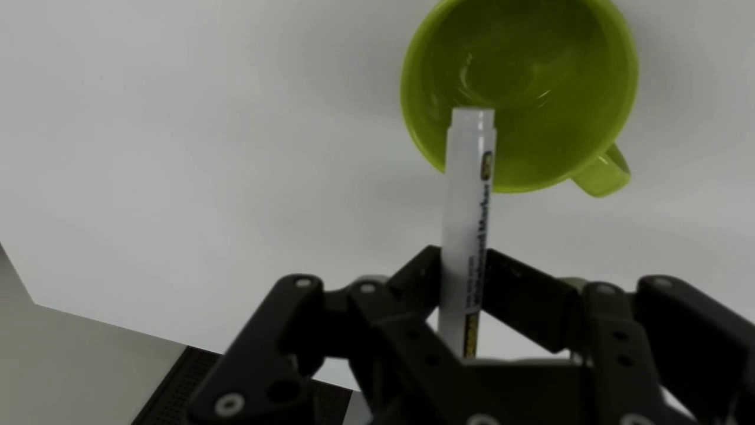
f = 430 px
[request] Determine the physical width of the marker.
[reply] 0.015m
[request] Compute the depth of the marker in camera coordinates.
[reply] 0.141m
